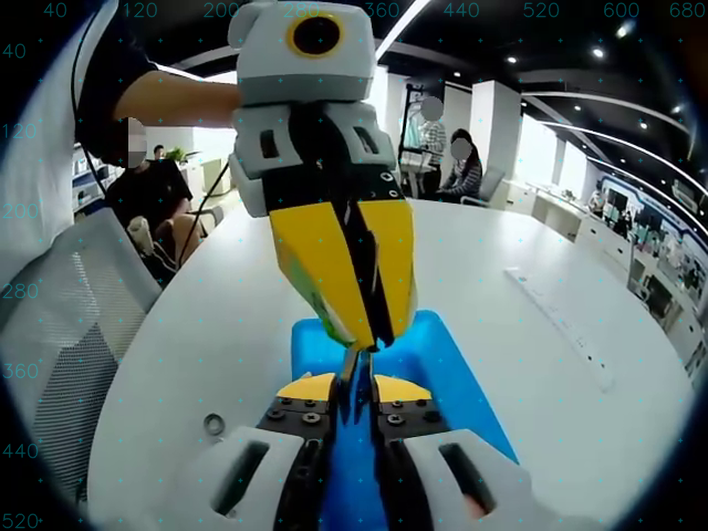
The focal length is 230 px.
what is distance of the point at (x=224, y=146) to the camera 328 cm
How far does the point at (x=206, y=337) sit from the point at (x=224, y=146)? 442 cm
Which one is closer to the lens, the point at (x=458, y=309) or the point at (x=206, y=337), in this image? the point at (x=206, y=337)
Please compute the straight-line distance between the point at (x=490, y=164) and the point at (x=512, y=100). 142 cm
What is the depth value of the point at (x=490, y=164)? 323 cm
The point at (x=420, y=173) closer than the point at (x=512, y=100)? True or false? true
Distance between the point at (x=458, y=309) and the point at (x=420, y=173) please 216 cm
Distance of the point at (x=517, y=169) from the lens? 337 cm
